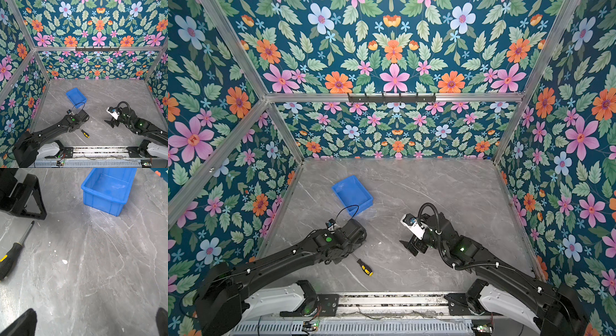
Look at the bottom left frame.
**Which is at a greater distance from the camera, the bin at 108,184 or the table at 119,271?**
The bin, by depth.

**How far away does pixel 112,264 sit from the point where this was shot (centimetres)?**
I'd estimate 29.1 cm.

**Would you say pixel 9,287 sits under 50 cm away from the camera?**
yep

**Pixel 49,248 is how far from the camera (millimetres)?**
302 mm from the camera.

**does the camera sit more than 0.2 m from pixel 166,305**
yep

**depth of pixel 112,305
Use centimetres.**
I'd say 24.9 cm.

